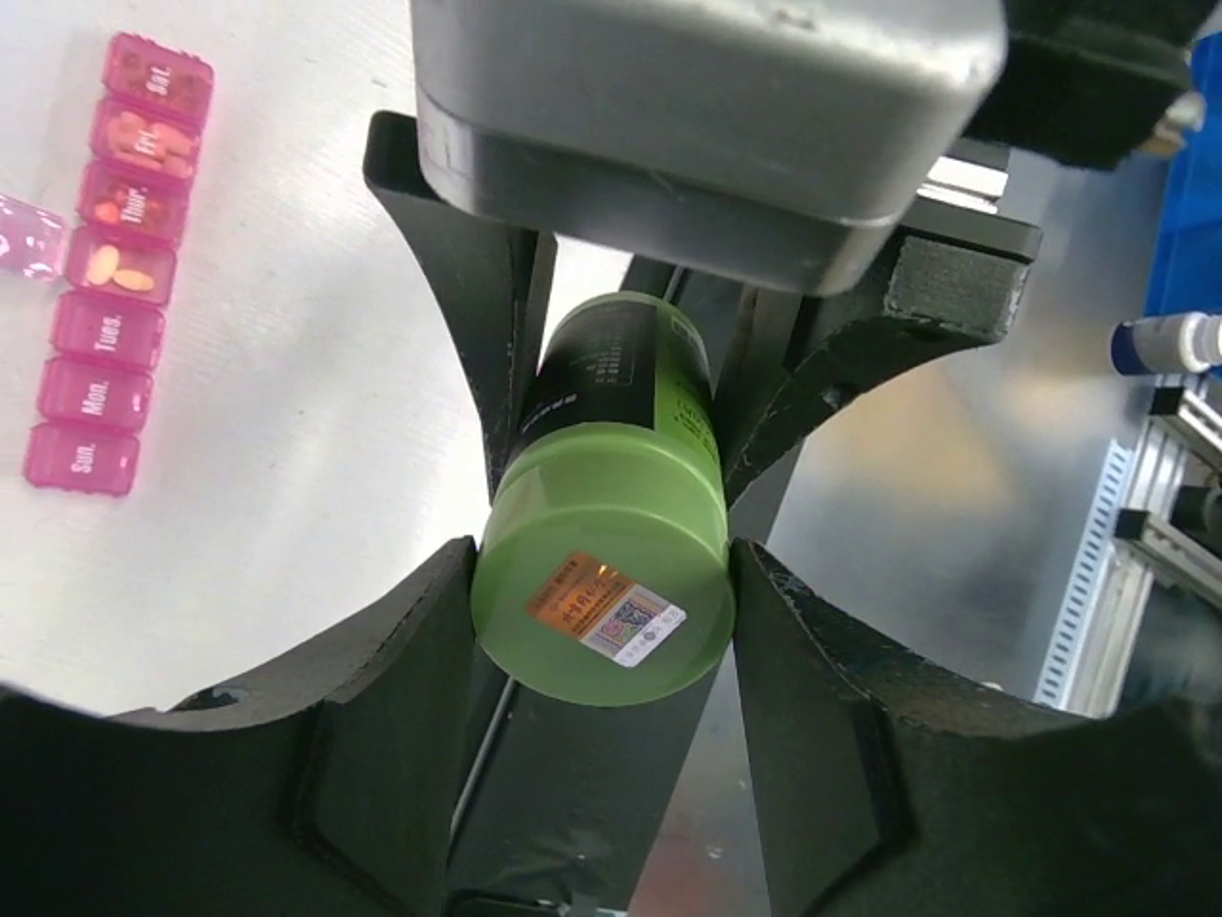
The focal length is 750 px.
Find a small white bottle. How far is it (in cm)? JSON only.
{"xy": [1180, 342], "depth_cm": 61.5}
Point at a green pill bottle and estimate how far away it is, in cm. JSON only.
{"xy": [600, 591], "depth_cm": 13.7}
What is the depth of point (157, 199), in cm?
32.7
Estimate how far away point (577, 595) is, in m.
0.138
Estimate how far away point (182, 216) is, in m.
0.333
